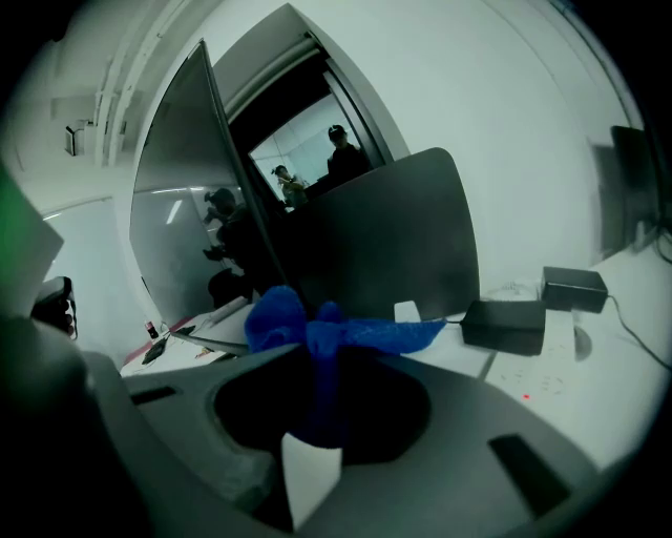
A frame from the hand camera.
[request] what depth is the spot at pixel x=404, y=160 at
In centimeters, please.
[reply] 17.0 cm
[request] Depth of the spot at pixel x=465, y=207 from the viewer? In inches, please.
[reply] 6.3 in
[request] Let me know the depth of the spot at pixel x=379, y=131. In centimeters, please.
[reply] 40.3 cm
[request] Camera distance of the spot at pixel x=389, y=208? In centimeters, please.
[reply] 20.1 cm
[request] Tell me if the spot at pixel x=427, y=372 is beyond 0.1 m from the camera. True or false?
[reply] false
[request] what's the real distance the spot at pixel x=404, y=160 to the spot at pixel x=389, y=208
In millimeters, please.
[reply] 68 mm
